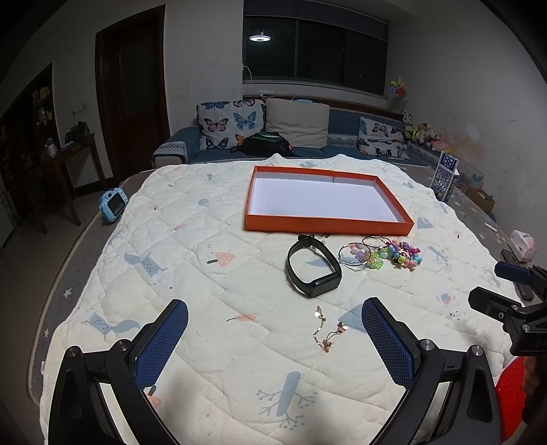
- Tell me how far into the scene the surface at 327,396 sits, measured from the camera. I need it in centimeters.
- 15.1 cm
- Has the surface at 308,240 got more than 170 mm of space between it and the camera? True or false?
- True
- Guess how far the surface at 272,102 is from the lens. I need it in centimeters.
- 163.3 cm
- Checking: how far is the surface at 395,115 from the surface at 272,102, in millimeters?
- 1642 mm
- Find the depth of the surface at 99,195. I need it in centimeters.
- 186.4 cm
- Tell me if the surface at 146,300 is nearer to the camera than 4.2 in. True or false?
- False
